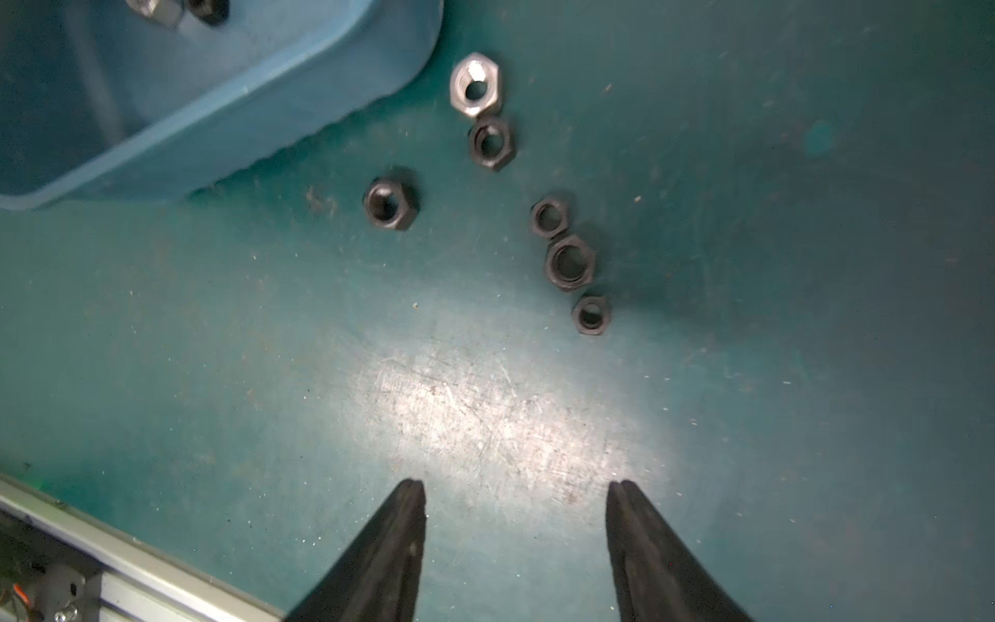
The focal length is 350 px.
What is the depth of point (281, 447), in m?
0.22
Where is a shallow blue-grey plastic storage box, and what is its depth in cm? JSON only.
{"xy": [140, 109], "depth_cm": 21.2}
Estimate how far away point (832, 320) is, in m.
0.16
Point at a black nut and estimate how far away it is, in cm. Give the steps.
Position in the image: (492, 141)
Edges: (469, 148), (513, 139)
Size in pixels = √((513 - 469)² + (148 - 139)²) = 45 px
Actual size ≈ 2.2 cm
Depth = focal length × actual size / size in pixels = 350 × 2.2 / 45 = 17.1 cm
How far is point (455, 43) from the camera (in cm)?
18.0
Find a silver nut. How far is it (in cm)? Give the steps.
Position in the image: (474, 70)
Edges: (450, 87), (501, 84)
Size in pixels = √((501 - 450)² + (87 - 84)²) = 51 px
Actual size ≈ 2.5 cm
Depth = focal length × actual size / size in pixels = 350 × 2.5 / 51 = 17.2 cm
